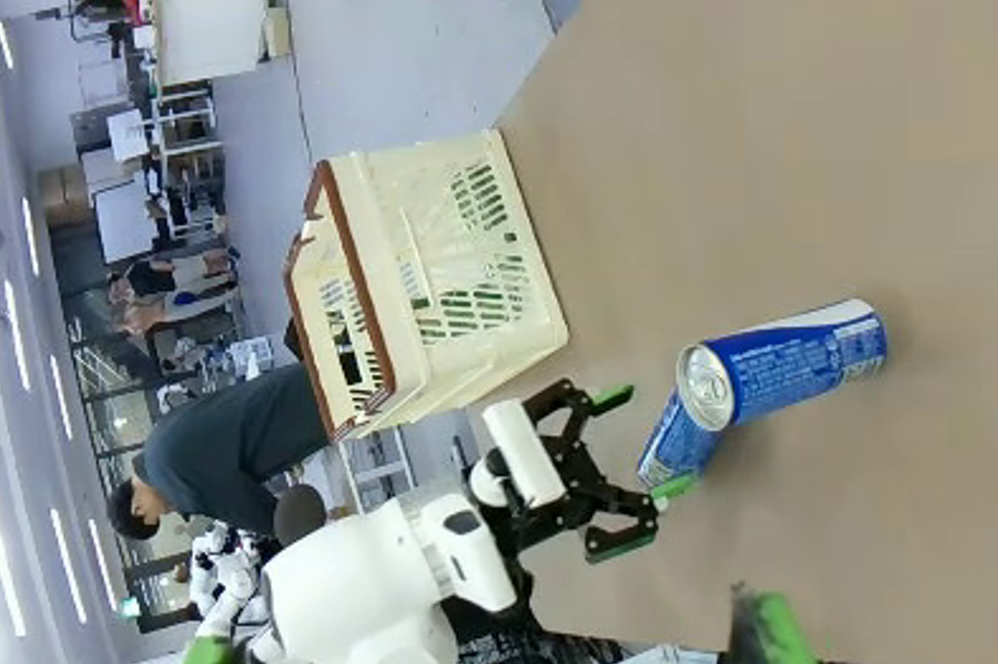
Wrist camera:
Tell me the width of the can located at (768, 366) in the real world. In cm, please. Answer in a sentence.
To fit around the can located at (768, 366), the fingers should spread 4.9 centimeters.
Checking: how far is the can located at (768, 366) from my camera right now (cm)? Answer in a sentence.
Looking through the camera, the can located at (768, 366) is about 53.0 centimeters away.
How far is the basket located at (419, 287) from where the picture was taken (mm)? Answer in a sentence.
The range from the camera to the basket located at (419, 287) is 910 millimeters.
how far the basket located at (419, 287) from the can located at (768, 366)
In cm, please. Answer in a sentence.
The distance separating the basket located at (419, 287) and the can located at (768, 366) is roughly 45.8 centimeters.
